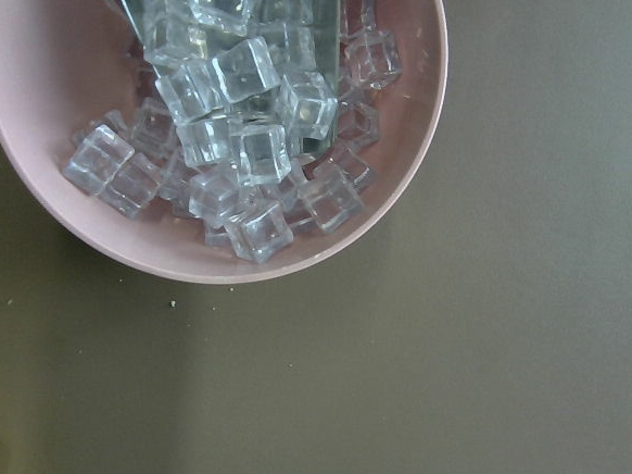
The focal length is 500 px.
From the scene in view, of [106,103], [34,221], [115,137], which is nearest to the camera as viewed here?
[115,137]

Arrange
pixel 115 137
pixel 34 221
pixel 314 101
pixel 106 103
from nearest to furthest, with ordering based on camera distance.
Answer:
1. pixel 314 101
2. pixel 115 137
3. pixel 106 103
4. pixel 34 221

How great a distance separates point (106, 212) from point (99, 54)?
0.09 metres

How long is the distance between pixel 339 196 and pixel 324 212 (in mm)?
11

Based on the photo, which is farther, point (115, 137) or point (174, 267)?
point (115, 137)

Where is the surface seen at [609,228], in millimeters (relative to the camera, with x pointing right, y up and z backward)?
(196, 5, -333)

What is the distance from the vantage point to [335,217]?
24.5 cm

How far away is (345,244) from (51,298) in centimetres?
20.2

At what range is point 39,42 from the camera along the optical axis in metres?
0.24

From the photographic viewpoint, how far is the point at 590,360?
33.8 centimetres

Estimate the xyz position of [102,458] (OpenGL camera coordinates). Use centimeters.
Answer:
(-13.6, -14.1, -32.2)

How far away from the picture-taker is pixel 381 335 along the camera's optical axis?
12.94 inches

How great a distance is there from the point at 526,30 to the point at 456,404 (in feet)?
0.81

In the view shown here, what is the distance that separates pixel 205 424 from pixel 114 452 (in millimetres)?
60

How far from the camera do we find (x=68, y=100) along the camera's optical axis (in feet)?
0.85

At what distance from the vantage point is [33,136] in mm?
230

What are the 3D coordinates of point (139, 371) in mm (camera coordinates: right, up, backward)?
(-112, -85, -320)

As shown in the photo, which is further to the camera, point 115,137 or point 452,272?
point 452,272

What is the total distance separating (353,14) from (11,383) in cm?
30.1

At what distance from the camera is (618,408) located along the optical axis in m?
0.34

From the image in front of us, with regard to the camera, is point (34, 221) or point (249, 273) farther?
point (34, 221)

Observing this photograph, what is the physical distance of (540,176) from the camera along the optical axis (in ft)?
1.08

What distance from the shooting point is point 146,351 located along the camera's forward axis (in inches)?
12.58
